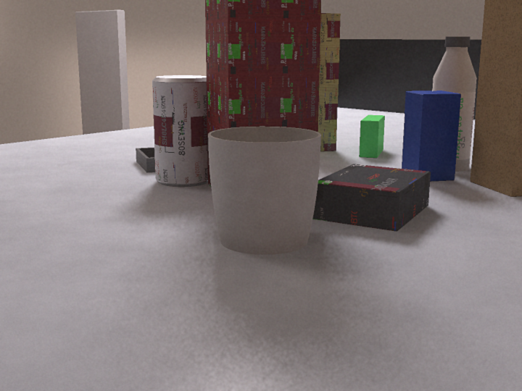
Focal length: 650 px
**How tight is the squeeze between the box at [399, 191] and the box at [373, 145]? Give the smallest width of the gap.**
9.4 in

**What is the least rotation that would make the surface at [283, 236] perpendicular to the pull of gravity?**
81 degrees

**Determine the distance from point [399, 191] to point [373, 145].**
14.2 in

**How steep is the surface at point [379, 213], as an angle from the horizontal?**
90 degrees

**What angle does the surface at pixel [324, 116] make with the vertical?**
0 degrees

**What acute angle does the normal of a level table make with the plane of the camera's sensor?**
14 degrees

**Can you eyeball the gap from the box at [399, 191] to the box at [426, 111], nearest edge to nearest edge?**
4.1 in

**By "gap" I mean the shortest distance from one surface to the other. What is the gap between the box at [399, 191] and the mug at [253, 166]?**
1.5 in

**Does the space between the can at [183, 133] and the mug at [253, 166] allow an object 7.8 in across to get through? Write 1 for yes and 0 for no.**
0

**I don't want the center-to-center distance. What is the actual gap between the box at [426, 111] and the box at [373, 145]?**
4.4 in

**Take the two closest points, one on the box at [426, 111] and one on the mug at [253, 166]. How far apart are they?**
9.7 in

